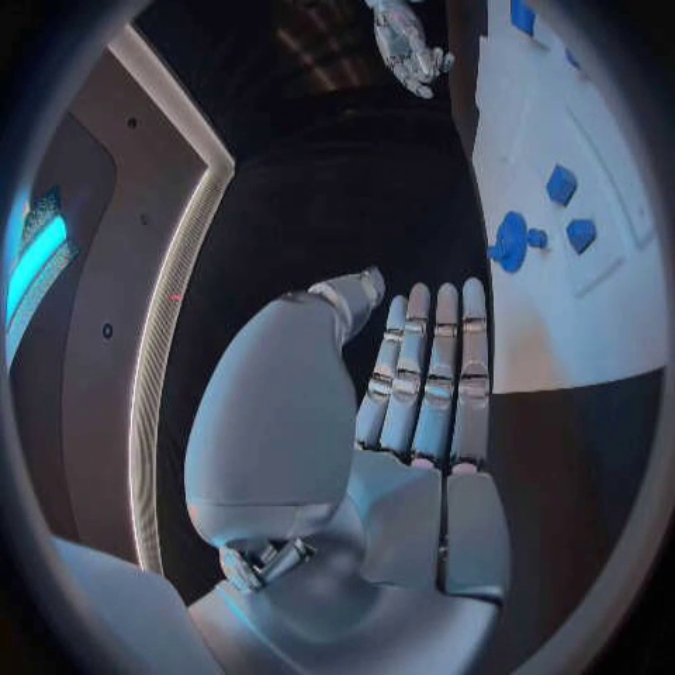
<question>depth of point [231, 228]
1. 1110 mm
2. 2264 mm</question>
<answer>1</answer>
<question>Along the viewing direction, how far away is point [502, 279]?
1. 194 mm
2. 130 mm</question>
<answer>1</answer>
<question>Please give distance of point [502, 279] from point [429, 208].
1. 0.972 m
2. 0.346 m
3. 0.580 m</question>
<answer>3</answer>
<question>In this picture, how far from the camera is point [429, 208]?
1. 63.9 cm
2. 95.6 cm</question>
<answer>1</answer>
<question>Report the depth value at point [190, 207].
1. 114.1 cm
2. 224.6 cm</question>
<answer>1</answer>
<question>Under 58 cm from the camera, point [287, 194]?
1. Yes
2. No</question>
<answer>2</answer>
